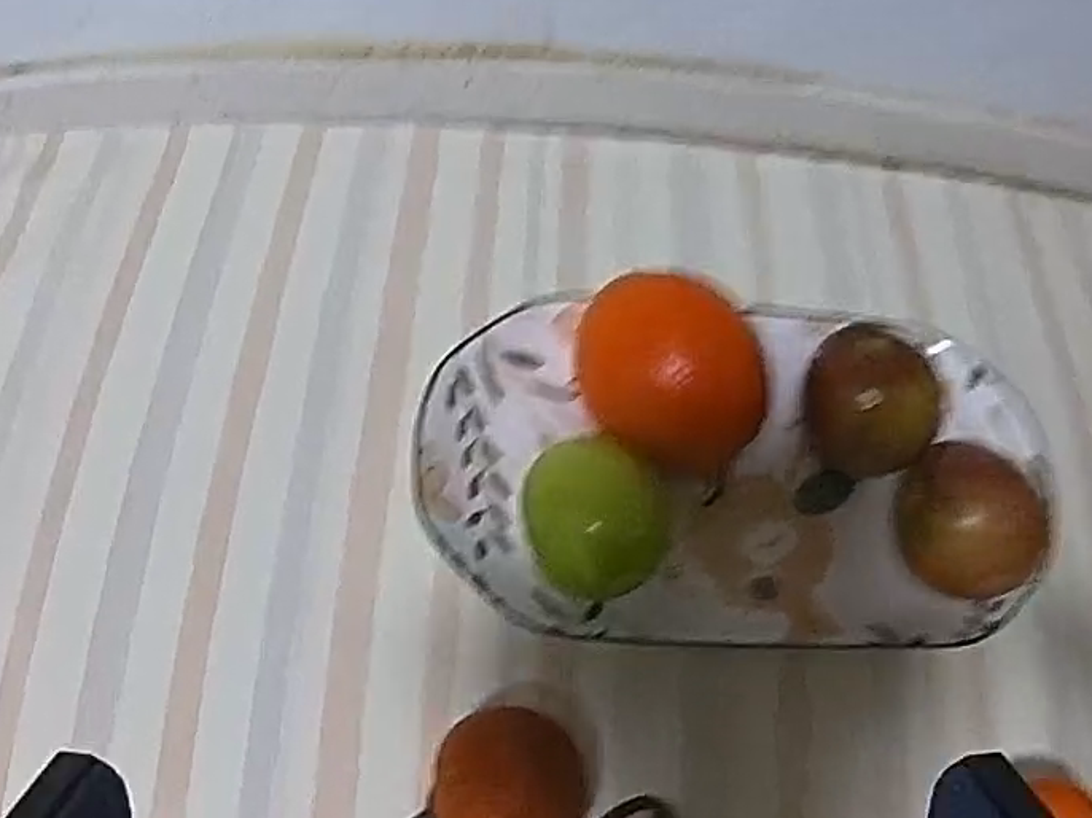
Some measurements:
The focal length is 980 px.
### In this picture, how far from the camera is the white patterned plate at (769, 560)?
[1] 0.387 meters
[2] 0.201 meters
[1]

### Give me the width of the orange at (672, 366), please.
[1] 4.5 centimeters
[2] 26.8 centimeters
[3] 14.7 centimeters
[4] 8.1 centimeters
[4]

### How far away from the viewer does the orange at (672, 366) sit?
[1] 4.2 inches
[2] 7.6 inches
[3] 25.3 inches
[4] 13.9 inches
[4]

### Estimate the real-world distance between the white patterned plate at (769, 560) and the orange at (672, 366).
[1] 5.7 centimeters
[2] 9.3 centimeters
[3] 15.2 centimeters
[2]

